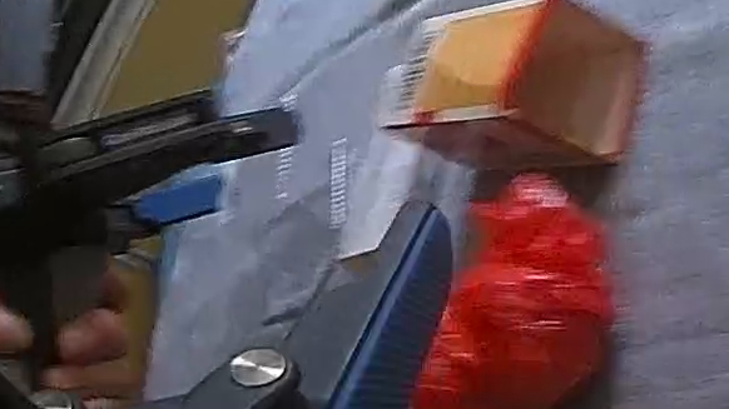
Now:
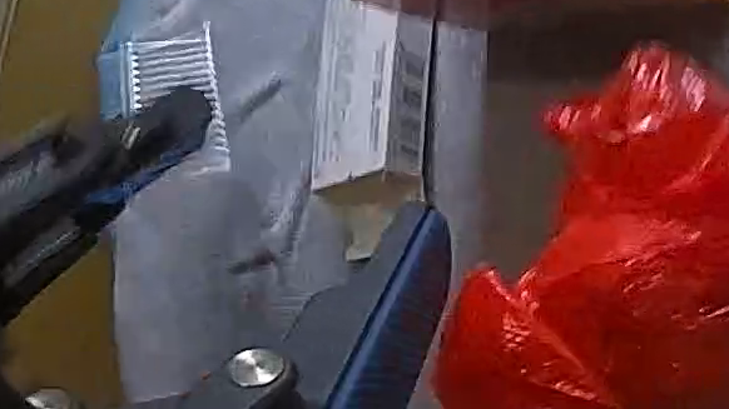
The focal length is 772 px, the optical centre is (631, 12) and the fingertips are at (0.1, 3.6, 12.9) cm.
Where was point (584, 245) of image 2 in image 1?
[483, 276]
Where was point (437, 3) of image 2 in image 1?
[449, 145]
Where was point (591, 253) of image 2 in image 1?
[486, 279]
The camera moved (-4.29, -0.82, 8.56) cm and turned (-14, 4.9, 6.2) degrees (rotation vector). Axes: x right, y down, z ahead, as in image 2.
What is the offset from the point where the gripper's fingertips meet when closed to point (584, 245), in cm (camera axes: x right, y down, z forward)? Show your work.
In image 1: (483, 276)
Lens distortion: too large to triangulate
Estimated depth ≈ 11.1 cm
Right of the camera ≈ -0.7 cm
Down from the camera ≈ 3.5 cm
Offset = (right, down, depth) - fingertips = (-0.7, 3.5, 11.1) - (0.1, 3.6, 12.9) = (-0.8, -0.1, -1.8) cm
Would closing now pinch that exact spot? yes
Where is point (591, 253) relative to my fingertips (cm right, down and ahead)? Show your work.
In image 1: (486, 279)
Lens distortion: too large to triangulate
Estimated depth ≈ 10.9 cm
Right of the camera = (x - centre x) * depth / focal length = (591 - 631) * 10.9 / 772 = -0.6 cm
Down from the camera = (y - centre y) * depth / focal length = (253 - 12) * 10.9 / 772 = 3.4 cm
Offset = (right, down, depth) - fingertips = (-0.6, 3.4, 10.9) - (0.1, 3.6, 12.9) = (-0.7, -0.2, -2.0) cm
Would closing now pinch that exact spot? yes
